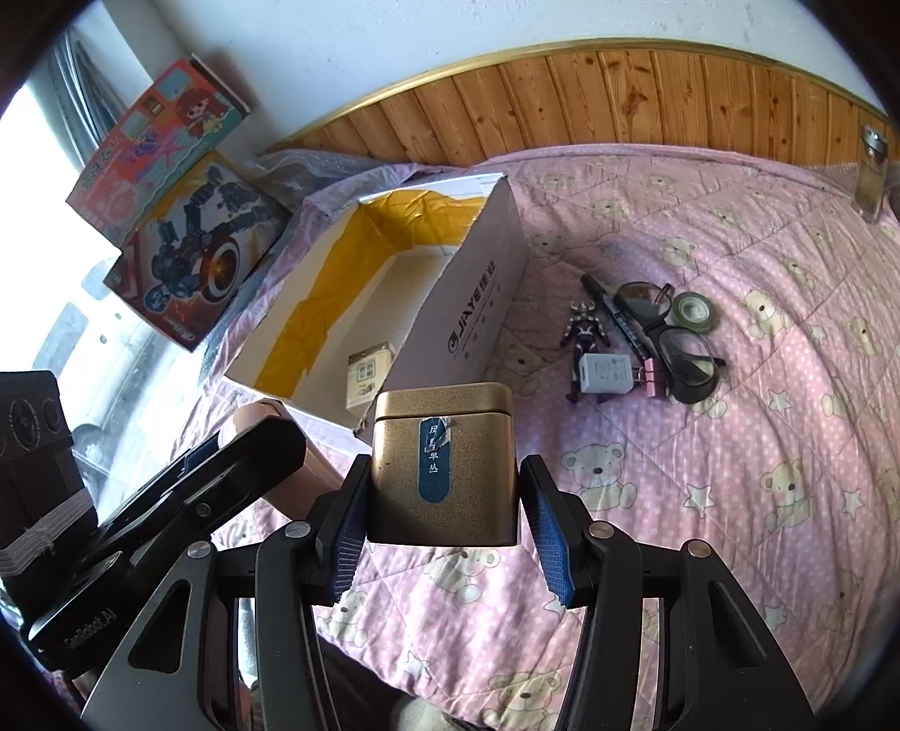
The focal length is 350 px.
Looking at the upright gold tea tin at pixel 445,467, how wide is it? 4.5 cm
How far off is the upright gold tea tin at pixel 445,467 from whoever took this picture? 10.0 cm
